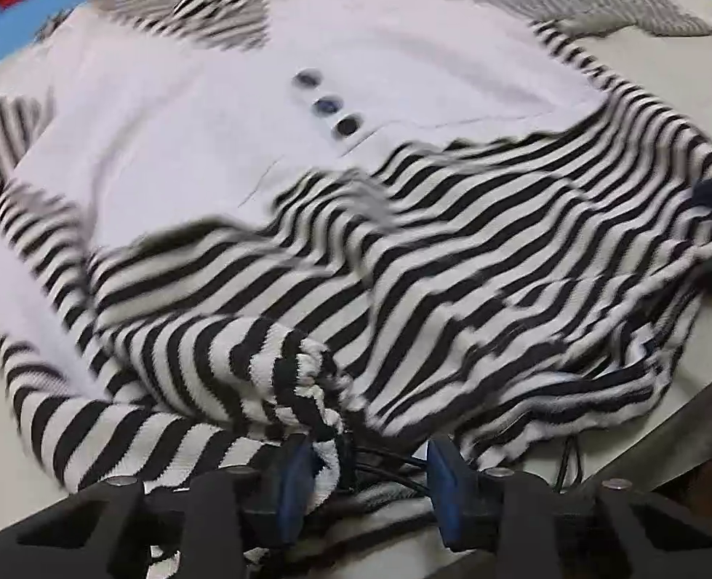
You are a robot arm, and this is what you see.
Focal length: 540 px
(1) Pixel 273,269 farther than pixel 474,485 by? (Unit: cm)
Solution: 15.2
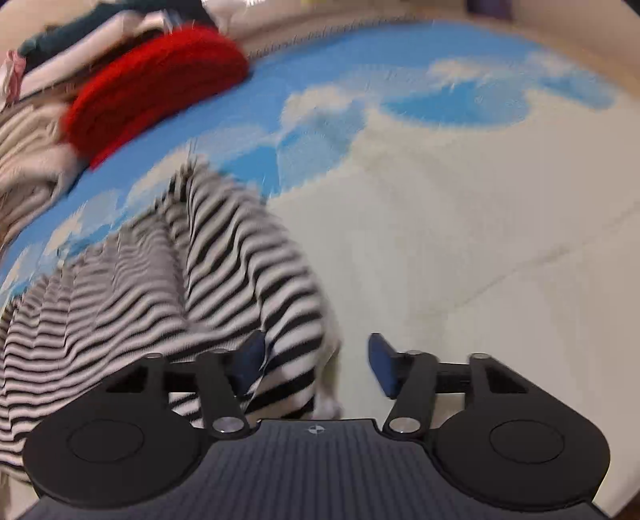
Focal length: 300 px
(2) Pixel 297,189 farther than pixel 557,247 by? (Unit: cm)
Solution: 12.3
